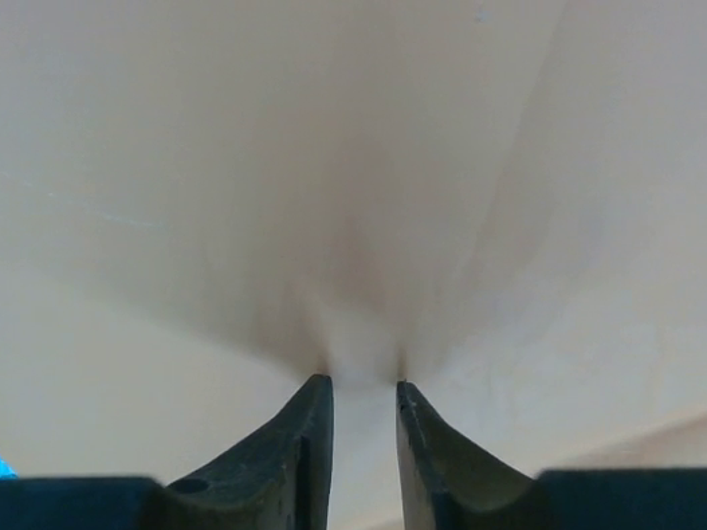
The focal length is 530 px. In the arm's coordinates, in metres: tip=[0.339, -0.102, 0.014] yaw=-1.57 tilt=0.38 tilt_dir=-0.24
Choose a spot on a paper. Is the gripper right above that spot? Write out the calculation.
Paper: at (511, 204)
Spot straight below the gripper: (361, 377)
Offset right in the image ≈ 0.038 m
Offset up in the image ≈ 0.052 m
Image right, in the arm's axes = (cos(yaw), sin(yaw)) = (cos(-1.57), sin(-1.57)) = (0.001, -1.000)
Image up, in the arm's axes = (-sin(yaw), cos(yaw)) = (1.000, 0.001)
Move = offset right × image right + offset up × image up = 0.038 × (0.001, -1.000) + 0.052 × (1.000, 0.001) = (0.052, -0.038) m
Target = tip + move = (0.339, -0.102) + (0.052, -0.038) = (0.391, -0.140) m
Distance to move = √(0.052² + (-0.038)²) = 0.064 m
Lined up (within 0.02 m)? 0.064 ≥ 0.02, so no
